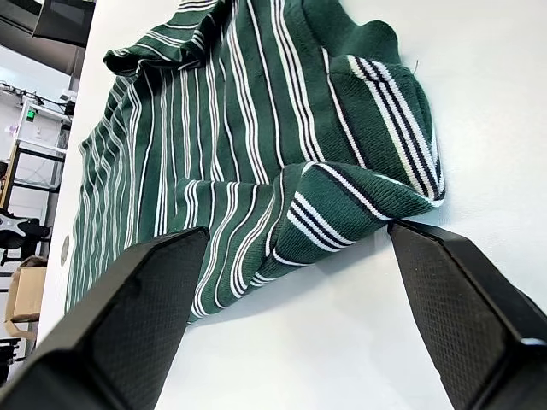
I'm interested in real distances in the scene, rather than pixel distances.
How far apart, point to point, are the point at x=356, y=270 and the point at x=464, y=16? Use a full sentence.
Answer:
The 3D distance between the point at x=356, y=270 and the point at x=464, y=16 comes to 11.9 cm.
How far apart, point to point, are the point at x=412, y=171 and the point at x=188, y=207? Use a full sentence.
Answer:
The 3D distance between the point at x=412, y=171 and the point at x=188, y=207 comes to 14.5 cm.
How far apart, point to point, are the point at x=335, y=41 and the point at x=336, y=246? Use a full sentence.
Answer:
The 3D distance between the point at x=335, y=41 and the point at x=336, y=246 comes to 10.8 cm.
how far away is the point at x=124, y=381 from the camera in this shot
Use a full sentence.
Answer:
In camera coordinates, the point at x=124, y=381 has a depth of 5.6 cm.
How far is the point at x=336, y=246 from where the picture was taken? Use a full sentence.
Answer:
From where the picture was taken, the point at x=336, y=246 is about 10.3 cm away.
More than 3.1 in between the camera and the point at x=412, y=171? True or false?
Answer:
True
